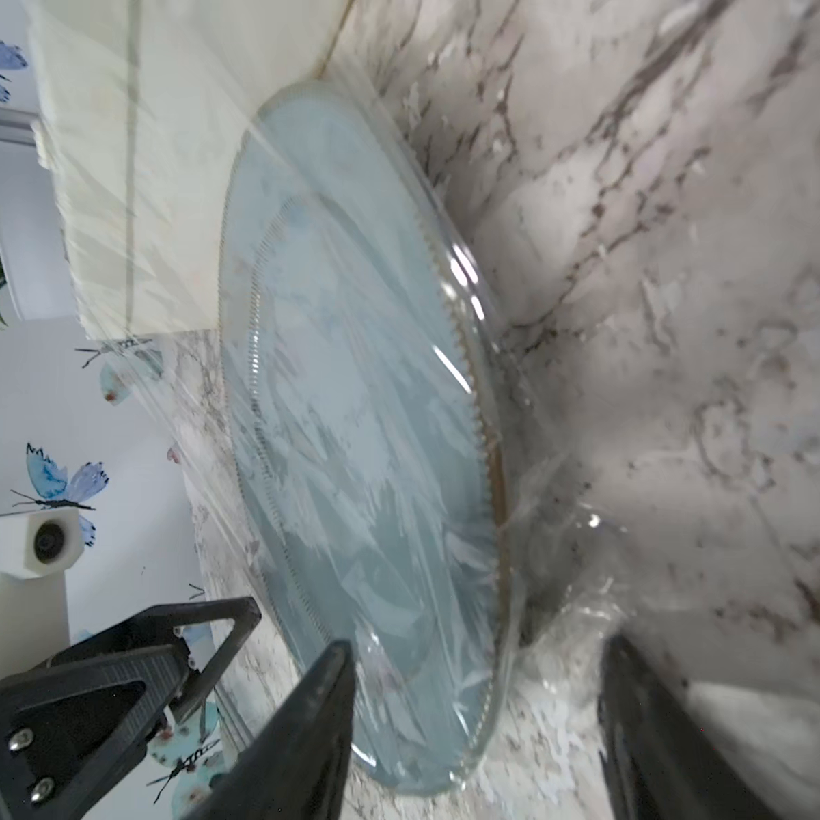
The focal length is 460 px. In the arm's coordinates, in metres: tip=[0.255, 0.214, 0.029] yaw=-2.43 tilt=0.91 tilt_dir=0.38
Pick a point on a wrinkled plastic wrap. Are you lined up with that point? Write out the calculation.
Wrinkled plastic wrap: pixel (313, 448)
Spot straight below the gripper: (548, 618)
Gap right in the image ≈ -0.097 m
Gap up in the image ≈ 0.021 m
Image right, in the arm's axes = (cos(yaw), sin(yaw)) = (cos(-2.43), sin(-2.43)) = (-0.757, -0.653)
Image up, in the arm's axes = (-sin(yaw), cos(yaw)) = (0.653, -0.757)
Move = gap right × image right + gap up × image up = -0.097 × (-0.757, -0.653) + 0.021 × (0.653, -0.757) = (0.087, 0.047) m
Goal = tip + move = (0.255, 0.214) + (0.087, 0.047) = (0.342, 0.261) m
Length of the move = √(0.087² + 0.047²) = 0.099 m
Lined up (within 0.02 m)? 0.099 ≥ 0.02, so no
